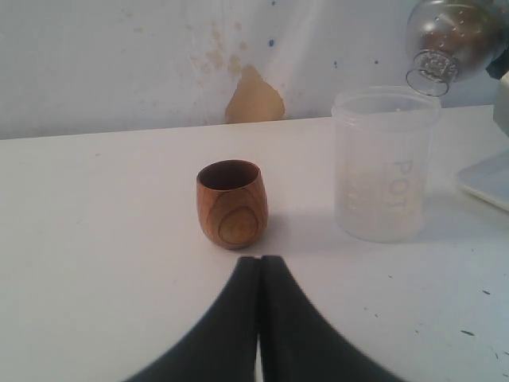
If a reach ended at the frosted cup at x=384, y=122 instead of the wooden cup at x=231, y=190, which way must the arm go to fix it, right or left?
=> left
Once the picture is rotated 180 degrees, which would have the larger top-origin y pixel value, the wooden cup at x=231, y=190 or the frosted cup at x=384, y=122?
=> the frosted cup
If the camera were level and pointing due north, would the frosted cup at x=384, y=122 be toward the east or west?
=> east
Calling sorted(objects, key=lambda o: o.y) on pixel coordinates with y pointing down, which is last, the frosted cup at x=384, y=122 or the wooden cup at x=231, y=190?
=> the wooden cup
